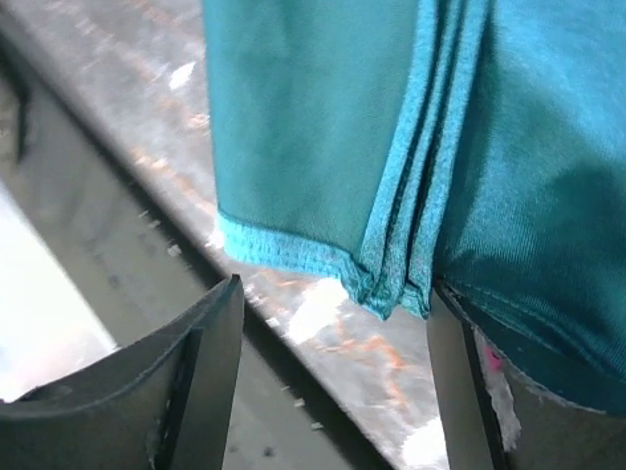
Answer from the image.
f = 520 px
How much more remote from the camera is the point at 24,271 than the point at 373,317?
(A) 23.2 centimeters
(B) 11.3 centimeters
(C) 2.7 centimeters
(D) 5.5 centimeters
A

How far does the camera sit from the point at 528,31?
(A) 11.0 centimeters
(B) 3.3 centimeters
(C) 20.1 centimeters
(D) 6.0 centimeters
A

What's the additional depth of the point at 80,134 compared with the point at 498,454?
(A) 18.5 centimeters
(B) 35.9 centimeters
(C) 69.5 centimeters
A

Relative to the camera, is the point at 118,251 nearer than the point at 21,218?
(A) Yes
(B) No
A

How far is it from the point at 118,251 over to the point at 373,317?
(A) 16.8 centimeters
(B) 34.8 centimeters
A

